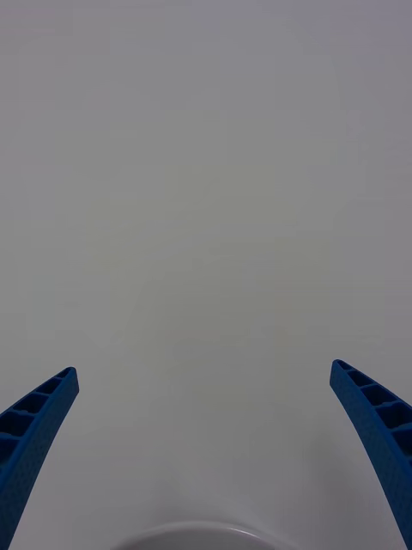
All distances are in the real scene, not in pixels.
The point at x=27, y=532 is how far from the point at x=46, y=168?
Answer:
33.9 centimetres.
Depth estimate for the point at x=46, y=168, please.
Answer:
30.4 centimetres.
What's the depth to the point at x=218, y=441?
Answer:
24.7 centimetres.
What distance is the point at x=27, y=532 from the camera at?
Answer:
31.4 centimetres.
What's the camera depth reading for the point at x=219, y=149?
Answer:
25.9 centimetres.
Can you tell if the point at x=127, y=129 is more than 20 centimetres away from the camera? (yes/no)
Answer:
Yes.
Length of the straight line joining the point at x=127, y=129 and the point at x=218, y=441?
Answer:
25.9 centimetres.
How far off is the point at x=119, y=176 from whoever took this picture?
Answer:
28.3 centimetres.
